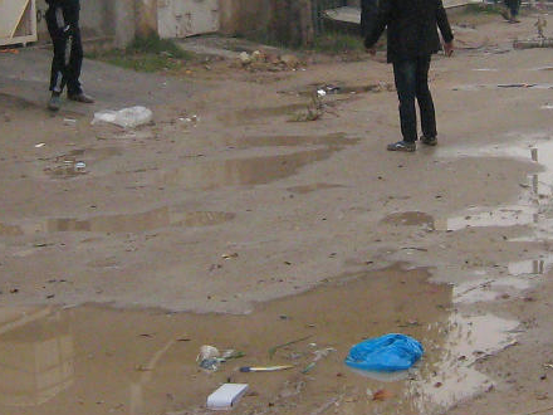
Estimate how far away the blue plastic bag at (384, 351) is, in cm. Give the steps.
Opposite edges: (346, 357), (424, 350)
Real size ≈ 32.8 cm
Size in the image = √((424 - 346)² + (357 - 350)²) = 78 px
Focal length ≈ 1170 px
Distance from the camera = focal length · real size / size in the image = 1170 · 32.8 / 78 = 492.0 cm
